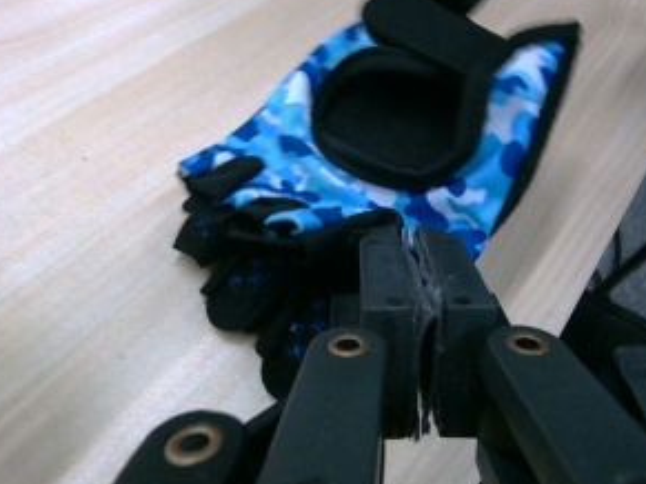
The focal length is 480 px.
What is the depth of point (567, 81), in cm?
13.3
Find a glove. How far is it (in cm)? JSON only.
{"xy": [394, 138], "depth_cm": 14.3}
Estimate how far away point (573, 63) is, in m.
0.134
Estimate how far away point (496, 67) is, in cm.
13.0
